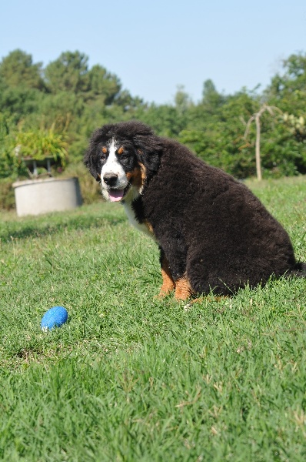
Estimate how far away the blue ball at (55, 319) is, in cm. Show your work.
Edges: (41, 318), (67, 318)
Physical size: about 21.9 cm
Apparent size = 67 - 41 = 26 px
Focal length: about 580 px
Depth = focal length * physical size / apparent size = 580 * 21.9 / 26 = 488.5 cm
